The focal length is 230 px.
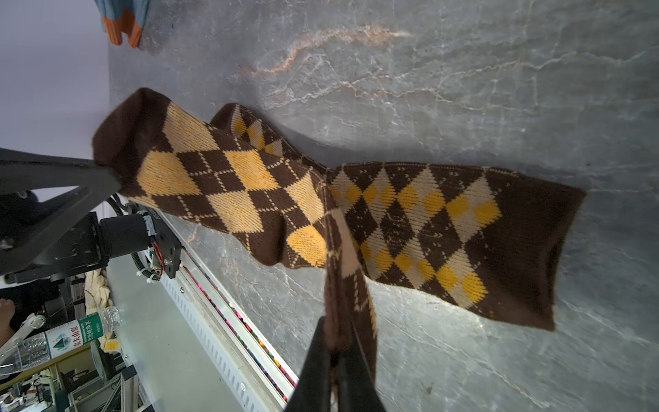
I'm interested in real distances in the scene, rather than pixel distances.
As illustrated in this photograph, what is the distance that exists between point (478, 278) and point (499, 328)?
1.29 inches

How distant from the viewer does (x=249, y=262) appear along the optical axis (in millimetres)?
262

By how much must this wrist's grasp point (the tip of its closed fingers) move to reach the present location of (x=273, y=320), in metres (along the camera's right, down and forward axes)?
(-0.063, 0.071, 0.155)

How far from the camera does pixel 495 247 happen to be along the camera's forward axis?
120mm

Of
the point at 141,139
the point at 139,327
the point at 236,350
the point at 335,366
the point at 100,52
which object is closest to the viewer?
the point at 335,366

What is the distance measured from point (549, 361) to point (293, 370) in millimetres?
212

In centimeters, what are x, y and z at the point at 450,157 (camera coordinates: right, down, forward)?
(6.9, -2.3, 13.4)

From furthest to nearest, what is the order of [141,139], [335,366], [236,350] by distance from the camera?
[236,350], [141,139], [335,366]

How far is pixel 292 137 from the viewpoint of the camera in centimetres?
20.0

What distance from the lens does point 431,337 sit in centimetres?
15.4

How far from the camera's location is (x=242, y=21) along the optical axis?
0.712ft

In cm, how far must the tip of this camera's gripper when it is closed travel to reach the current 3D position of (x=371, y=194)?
8.5

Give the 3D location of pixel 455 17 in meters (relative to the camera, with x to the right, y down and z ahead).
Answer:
(0.067, -0.092, 0.124)

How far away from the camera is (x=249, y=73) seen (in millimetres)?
221

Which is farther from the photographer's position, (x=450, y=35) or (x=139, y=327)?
(x=139, y=327)

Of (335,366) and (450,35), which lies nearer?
(335,366)

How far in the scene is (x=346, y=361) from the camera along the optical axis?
0.074 meters

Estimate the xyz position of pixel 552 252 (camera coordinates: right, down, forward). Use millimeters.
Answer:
(106, 23, 111)

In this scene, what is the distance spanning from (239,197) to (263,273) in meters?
0.102

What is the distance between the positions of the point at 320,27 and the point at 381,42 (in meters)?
0.053

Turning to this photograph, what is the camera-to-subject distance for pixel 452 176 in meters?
0.128

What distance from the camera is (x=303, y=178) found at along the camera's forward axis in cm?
16.5

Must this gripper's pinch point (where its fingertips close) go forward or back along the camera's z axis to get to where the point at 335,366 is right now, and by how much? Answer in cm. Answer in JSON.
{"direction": "back", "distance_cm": 2.2}

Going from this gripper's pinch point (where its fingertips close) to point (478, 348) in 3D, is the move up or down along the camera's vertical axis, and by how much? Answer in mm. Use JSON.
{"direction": "down", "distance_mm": 32}

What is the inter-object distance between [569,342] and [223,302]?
0.338 m

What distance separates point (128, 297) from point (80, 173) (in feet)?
1.949
